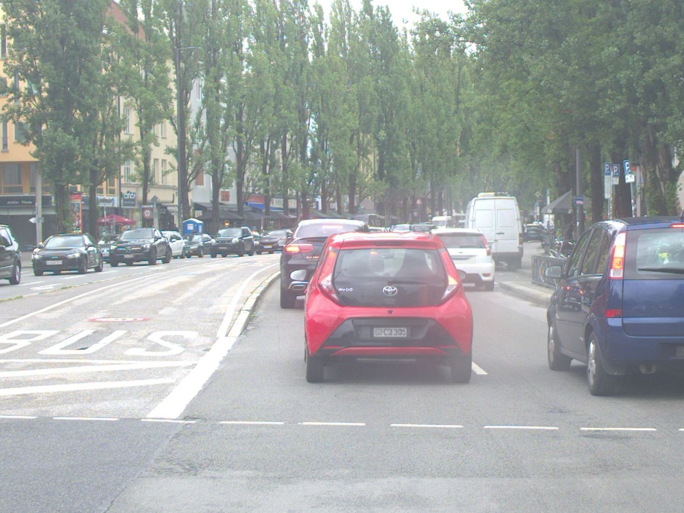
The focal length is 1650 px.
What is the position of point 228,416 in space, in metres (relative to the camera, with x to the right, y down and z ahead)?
(-0.92, 1.29, 13.38)

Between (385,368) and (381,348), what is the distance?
1.85 feet

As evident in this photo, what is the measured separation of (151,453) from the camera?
11.3 m

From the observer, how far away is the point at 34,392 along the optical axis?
15.1 m

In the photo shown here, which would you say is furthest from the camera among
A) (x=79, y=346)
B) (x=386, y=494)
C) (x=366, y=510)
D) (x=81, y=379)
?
(x=79, y=346)

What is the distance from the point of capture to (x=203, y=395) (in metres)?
15.0

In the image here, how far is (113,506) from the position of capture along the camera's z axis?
29.4 feet

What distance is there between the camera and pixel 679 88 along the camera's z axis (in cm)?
4784

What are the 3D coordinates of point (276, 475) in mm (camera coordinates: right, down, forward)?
(-404, 1328, 10070)

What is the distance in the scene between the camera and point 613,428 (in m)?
12.6

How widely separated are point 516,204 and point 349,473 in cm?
4756

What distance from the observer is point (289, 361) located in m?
18.7

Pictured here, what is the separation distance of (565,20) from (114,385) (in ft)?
120

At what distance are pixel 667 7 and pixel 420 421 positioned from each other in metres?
35.9

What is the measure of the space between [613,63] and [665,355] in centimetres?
3920

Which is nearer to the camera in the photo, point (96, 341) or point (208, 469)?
point (208, 469)

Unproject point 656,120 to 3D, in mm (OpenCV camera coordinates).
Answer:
(9528, -4117, 50021)

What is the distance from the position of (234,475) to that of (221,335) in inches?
493

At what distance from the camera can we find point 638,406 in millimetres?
14223

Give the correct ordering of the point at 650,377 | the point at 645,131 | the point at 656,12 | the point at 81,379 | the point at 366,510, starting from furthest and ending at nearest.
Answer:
the point at 645,131 → the point at 656,12 → the point at 81,379 → the point at 650,377 → the point at 366,510

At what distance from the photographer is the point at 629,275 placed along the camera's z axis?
552 inches

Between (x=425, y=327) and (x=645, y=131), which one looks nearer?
(x=425, y=327)
